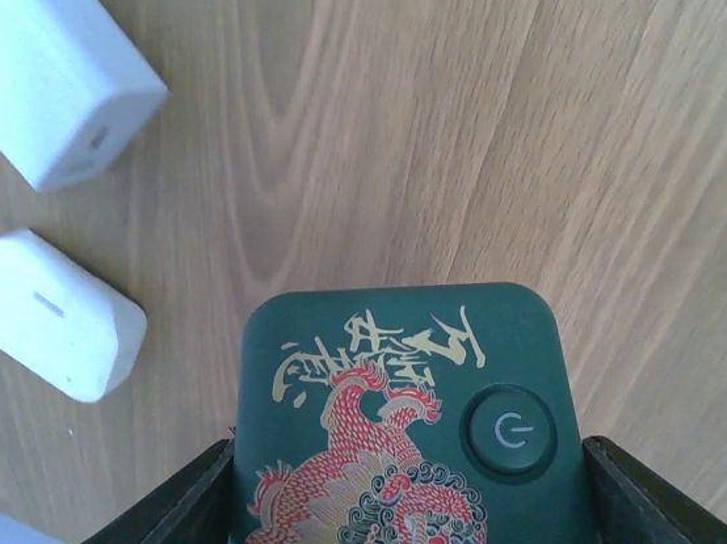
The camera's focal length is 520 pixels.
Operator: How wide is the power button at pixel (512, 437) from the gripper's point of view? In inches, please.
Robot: 0.5
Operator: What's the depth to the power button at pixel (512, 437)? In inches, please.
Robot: 3.1
